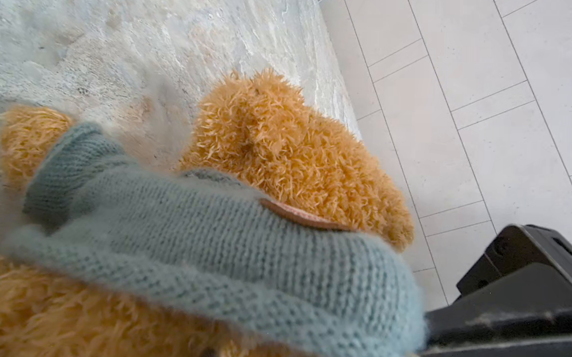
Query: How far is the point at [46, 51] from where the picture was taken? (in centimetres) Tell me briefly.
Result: Somewhere near 18.3 centimeters.
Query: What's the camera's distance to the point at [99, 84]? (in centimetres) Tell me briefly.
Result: The camera is 20.6 centimeters from the point at [99, 84].
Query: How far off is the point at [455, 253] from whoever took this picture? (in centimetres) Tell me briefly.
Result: Roughly 69.6 centimeters from the viewpoint.
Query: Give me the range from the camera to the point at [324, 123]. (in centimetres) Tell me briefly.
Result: I'd say 13.4 centimeters.
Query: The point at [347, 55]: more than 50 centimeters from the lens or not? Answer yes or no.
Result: yes
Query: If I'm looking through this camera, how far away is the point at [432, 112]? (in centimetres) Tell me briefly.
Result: 71.4 centimeters.
